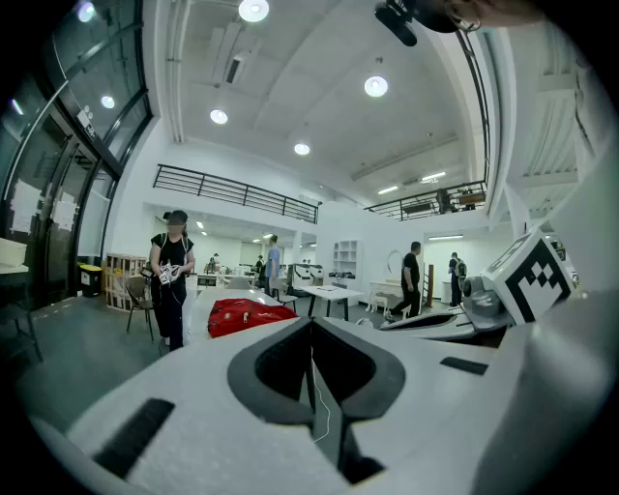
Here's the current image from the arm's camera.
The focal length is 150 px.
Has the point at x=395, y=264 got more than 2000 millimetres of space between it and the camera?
yes
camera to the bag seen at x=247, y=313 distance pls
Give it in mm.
573
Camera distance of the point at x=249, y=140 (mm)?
4023
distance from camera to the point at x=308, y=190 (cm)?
592.4
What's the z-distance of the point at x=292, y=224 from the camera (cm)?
525.4
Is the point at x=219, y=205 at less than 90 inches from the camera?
no
